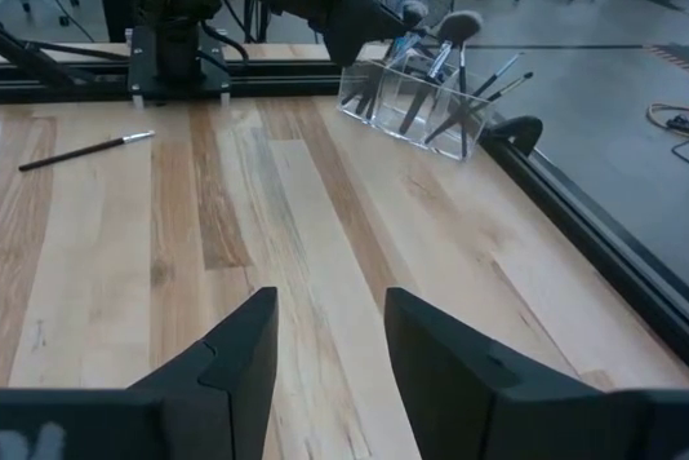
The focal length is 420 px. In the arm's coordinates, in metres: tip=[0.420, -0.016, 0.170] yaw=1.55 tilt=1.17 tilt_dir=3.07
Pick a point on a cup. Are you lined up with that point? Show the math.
Cup: at (413, 105)
Where the gripper would land if lowered straight down: below the picture
Gap right in the picture ~ 0.151 m
Gap up in the picture ~ 0.396 m
Picture right, in the arm's axes = (cos(yaw), sin(yaw)) = (cos(1.55), sin(1.55)) = (0.021, 1.000)
Picture up, in the arm's axes = (-sin(yaw), cos(yaw)) = (-1.000, 0.021)
Move = gap right * picture right + gap up * picture up = 0.151 * (0.021, 1.000) + 0.396 * (-1.000, 0.021) = (-0.393, 0.159) m
Goal = tip + move = (0.420, -0.016) + (-0.393, 0.159) = (0.027, 0.143) m
Distance to move = sqrt((-0.393)**2 + 0.159**2) = 0.424 m
Lined up (within 0.02 m)? 0.424 >= 0.02, so no
